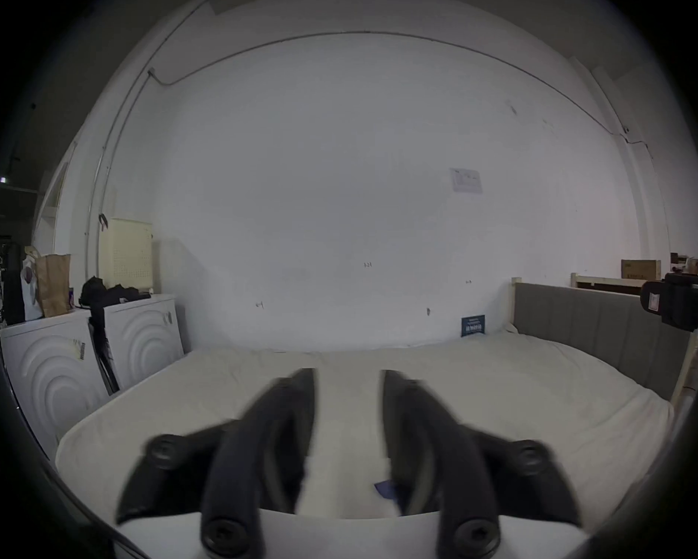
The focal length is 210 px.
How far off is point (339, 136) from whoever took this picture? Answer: 111.2 centimeters.
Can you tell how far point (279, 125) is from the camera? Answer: 110.9 centimeters.
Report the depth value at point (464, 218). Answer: 113.0 centimeters.
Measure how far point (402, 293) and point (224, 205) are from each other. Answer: 122.3 centimeters.
